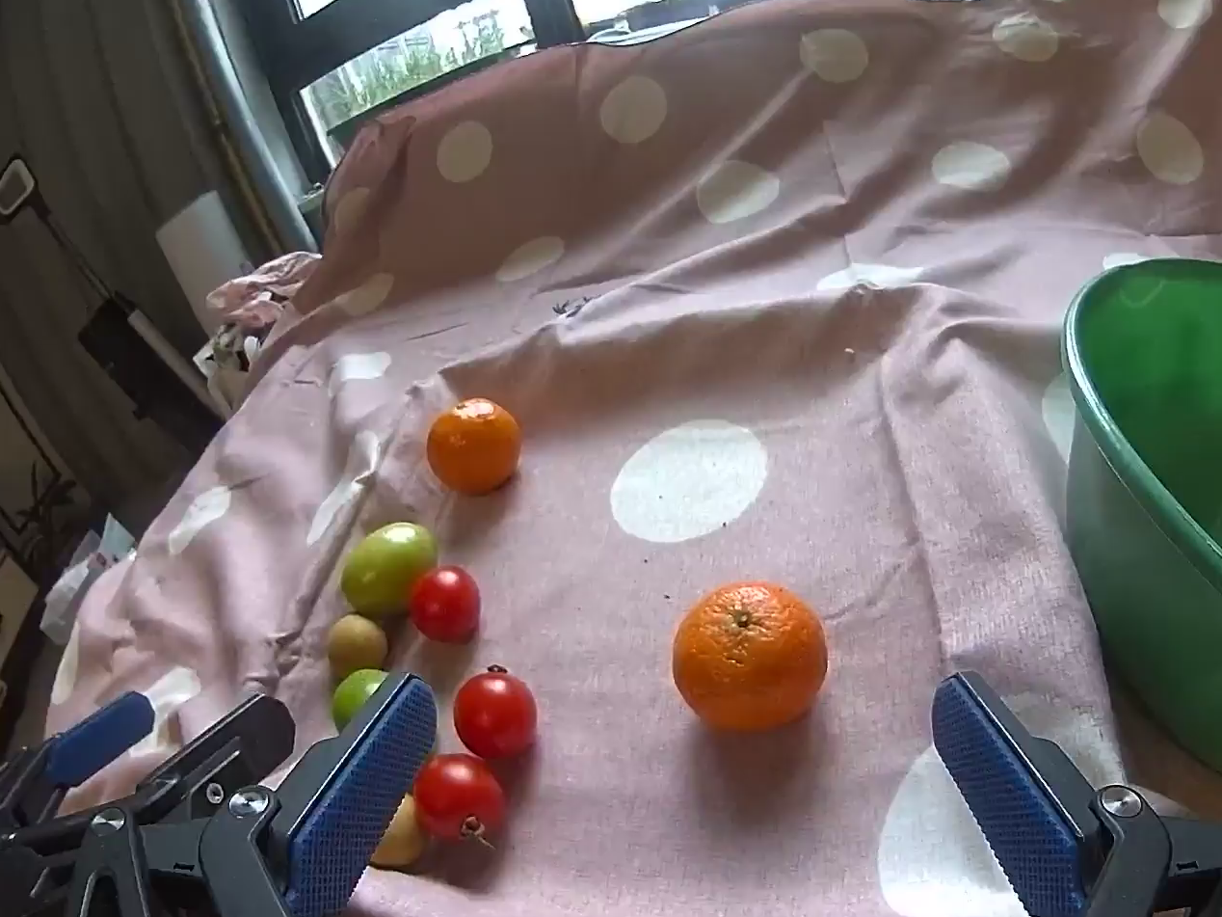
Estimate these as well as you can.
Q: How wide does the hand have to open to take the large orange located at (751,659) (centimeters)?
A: 4.1 cm
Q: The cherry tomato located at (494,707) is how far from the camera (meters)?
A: 0.169 m
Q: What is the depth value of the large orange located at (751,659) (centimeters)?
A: 14.7 cm
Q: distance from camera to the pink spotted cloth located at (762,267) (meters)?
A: 0.368 m
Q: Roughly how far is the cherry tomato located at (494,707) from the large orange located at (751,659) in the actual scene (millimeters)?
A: 82 mm
